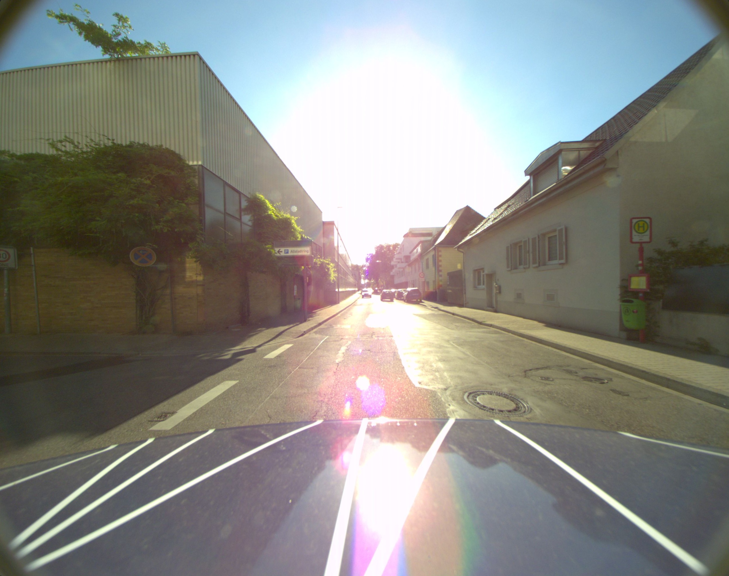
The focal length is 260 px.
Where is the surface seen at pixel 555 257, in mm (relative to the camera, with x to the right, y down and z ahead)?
(7032, -1228, 9520)

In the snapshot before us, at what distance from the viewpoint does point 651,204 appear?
6724 millimetres

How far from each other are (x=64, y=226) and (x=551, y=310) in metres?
14.8

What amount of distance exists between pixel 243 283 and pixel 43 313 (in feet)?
20.1

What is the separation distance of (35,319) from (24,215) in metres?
3.58

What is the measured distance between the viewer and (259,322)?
38.9 feet

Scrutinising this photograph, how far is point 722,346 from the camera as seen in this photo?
16.2 ft

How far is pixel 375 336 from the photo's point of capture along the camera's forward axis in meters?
8.84

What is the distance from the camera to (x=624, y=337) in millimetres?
6615

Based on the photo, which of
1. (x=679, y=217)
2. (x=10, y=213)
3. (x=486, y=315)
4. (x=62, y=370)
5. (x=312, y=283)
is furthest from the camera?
(x=312, y=283)

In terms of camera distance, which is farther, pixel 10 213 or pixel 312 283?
pixel 312 283

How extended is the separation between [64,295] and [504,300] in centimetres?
1763

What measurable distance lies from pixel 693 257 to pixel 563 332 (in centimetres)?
339

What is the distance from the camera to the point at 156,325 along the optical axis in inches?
324

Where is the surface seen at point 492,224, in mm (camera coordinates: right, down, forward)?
(6335, -3333, 12786)

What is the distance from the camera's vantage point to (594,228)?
7.45 meters

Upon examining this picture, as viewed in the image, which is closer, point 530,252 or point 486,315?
point 530,252

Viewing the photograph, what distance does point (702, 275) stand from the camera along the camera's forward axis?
533cm

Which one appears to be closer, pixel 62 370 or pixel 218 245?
pixel 62 370

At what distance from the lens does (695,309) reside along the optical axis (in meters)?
5.40

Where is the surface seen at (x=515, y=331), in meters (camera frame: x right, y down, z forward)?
(5.05, 1.37, 8.64)

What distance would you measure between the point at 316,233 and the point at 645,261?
20.0m

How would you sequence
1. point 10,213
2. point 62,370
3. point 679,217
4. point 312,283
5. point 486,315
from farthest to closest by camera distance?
1. point 312,283
2. point 486,315
3. point 10,213
4. point 679,217
5. point 62,370
